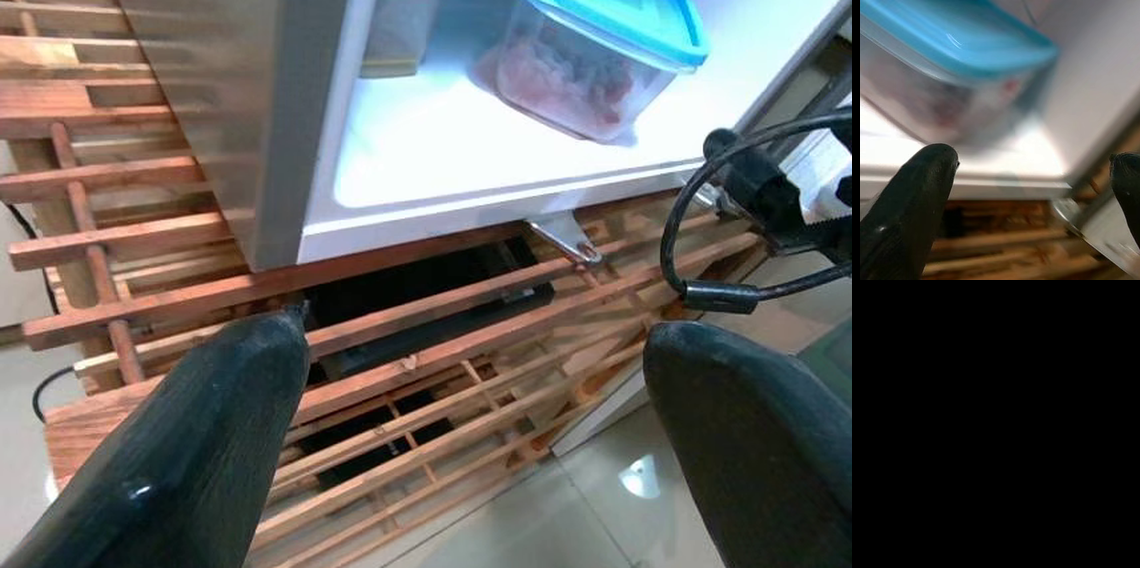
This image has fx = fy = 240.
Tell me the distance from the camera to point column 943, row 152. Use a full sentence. The distance between the lens and point column 943, row 152 is 8.7 centimetres.
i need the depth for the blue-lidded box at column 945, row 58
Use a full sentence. Seen from the camera, the blue-lidded box at column 945, row 58 lies at a depth of 12.1 centimetres.
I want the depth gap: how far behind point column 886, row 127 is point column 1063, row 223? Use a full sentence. The distance from the camera to point column 1063, row 223 minus the distance to point column 886, row 127 comes out to 5.5 centimetres.
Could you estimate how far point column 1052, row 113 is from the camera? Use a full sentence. The camera is separated from point column 1052, row 113 by 24.8 centimetres.
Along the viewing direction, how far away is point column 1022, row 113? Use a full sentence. Measured from the camera, point column 1022, row 113 is 25.3 centimetres away.
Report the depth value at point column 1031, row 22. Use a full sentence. Measured from the camera, point column 1031, row 22 is 27.9 centimetres away.
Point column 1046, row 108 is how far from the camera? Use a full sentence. Point column 1046, row 108 sits 25.6 centimetres from the camera.
